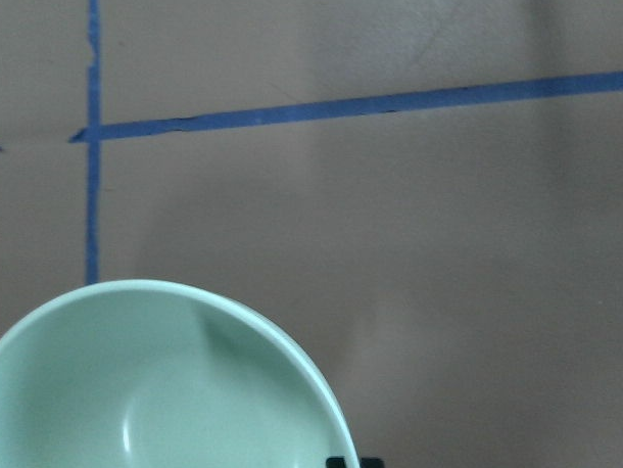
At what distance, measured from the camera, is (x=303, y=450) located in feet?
0.599

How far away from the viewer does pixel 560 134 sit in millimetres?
246

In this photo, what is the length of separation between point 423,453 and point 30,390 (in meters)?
0.191

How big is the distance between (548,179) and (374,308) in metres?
0.115

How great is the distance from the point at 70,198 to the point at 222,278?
0.391 ft

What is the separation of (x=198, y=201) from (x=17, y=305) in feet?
0.479

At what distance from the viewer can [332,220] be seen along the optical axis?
271 millimetres

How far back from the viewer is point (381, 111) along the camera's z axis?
268 mm

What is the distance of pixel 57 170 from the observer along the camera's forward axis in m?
0.316

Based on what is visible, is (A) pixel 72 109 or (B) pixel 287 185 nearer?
(B) pixel 287 185

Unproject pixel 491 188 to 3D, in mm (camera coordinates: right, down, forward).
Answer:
(97, -24, 252)

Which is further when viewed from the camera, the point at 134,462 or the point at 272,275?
the point at 272,275

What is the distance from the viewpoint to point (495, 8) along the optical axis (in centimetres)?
25.7

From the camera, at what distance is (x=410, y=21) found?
0.877 ft

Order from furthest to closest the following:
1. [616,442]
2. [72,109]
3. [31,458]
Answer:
[72,109] → [616,442] → [31,458]

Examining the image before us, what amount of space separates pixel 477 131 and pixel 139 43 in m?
0.219

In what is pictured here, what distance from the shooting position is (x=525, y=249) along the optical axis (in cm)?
24.7

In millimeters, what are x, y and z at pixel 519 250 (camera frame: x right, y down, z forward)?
(109, 9, 248)

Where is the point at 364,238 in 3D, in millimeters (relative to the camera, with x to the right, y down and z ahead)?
(30, 3, 266)

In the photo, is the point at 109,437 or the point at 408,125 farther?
the point at 408,125

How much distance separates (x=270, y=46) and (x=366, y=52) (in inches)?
2.32

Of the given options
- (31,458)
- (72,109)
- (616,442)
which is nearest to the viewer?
(31,458)

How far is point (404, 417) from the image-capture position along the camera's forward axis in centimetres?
25.6
